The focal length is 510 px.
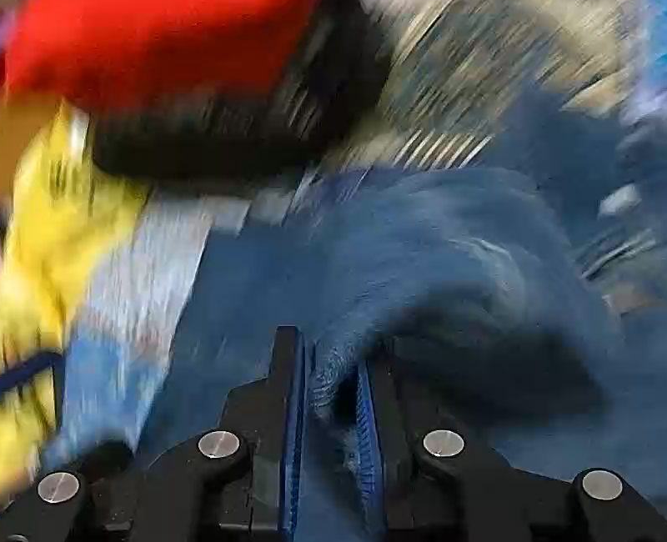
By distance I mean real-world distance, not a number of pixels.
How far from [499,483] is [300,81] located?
31.5cm

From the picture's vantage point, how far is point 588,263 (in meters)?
0.23

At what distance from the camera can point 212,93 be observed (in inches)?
13.12

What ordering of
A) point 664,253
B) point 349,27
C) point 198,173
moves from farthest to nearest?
point 198,173 > point 349,27 > point 664,253

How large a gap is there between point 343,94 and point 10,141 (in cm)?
61.0

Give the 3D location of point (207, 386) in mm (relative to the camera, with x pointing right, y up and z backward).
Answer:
(-70, -65, -276)

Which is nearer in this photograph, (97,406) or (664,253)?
(664,253)

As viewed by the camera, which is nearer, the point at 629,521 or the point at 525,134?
the point at 629,521

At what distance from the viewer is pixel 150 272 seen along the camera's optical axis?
0.40 meters

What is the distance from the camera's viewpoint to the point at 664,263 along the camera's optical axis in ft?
0.73

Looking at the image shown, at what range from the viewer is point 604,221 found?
233 mm

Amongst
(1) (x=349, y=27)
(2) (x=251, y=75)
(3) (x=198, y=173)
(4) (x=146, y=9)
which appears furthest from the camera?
(3) (x=198, y=173)

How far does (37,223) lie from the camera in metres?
0.46

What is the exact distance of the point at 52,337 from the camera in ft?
1.38

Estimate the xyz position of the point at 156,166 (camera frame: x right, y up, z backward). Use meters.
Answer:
(-0.159, 0.092, -0.435)

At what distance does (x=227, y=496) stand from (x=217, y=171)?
0.39 metres

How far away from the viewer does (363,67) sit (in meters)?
0.38

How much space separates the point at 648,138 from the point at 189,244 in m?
0.34

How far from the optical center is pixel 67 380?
390 mm

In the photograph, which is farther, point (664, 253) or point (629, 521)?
point (664, 253)

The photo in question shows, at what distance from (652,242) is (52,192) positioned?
20.12 inches

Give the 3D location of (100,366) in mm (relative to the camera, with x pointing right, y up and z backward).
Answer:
(-186, -80, -380)

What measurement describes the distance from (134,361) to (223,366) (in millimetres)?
135
